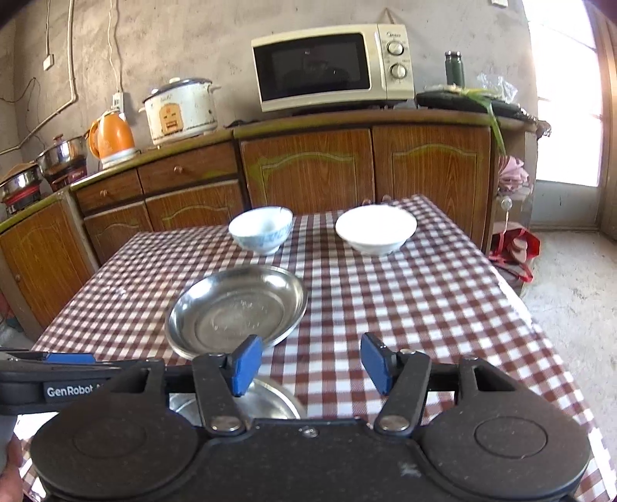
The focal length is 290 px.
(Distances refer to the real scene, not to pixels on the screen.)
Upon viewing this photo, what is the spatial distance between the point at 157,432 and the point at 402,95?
90.3 centimetres

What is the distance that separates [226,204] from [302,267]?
47.1 centimetres

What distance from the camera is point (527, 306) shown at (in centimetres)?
90.1

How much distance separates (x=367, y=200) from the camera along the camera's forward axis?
2.638 ft

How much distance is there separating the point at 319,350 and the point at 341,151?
59.0cm

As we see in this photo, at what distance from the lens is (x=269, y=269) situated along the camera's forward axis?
1.542ft

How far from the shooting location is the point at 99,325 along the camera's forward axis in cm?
43.9

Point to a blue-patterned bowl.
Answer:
(261,229)

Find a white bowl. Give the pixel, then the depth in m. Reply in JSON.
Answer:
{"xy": [376, 228], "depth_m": 0.567}

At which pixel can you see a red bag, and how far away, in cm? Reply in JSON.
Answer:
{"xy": [515, 247], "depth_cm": 96.2}

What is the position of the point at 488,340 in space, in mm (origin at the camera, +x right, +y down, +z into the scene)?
(229, 89, 309)

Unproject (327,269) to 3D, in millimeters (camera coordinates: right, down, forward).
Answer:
(33, -2, 508)

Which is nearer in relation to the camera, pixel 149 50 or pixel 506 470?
pixel 506 470

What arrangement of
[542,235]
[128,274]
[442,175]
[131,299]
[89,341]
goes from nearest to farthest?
[89,341], [131,299], [128,274], [442,175], [542,235]

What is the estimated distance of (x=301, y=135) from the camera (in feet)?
2.398

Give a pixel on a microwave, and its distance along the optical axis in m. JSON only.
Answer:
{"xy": [332, 66], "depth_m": 0.676}

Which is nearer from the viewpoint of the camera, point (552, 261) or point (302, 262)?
point (302, 262)

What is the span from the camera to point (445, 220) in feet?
1.955

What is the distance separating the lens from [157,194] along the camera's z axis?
0.861 metres

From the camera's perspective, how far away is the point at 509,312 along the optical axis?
0.332 m

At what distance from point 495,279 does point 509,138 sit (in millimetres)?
987

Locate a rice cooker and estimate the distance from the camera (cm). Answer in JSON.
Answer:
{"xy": [179, 110], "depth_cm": 81.3}

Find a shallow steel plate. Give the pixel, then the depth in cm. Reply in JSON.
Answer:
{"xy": [237, 311], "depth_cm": 42.9}
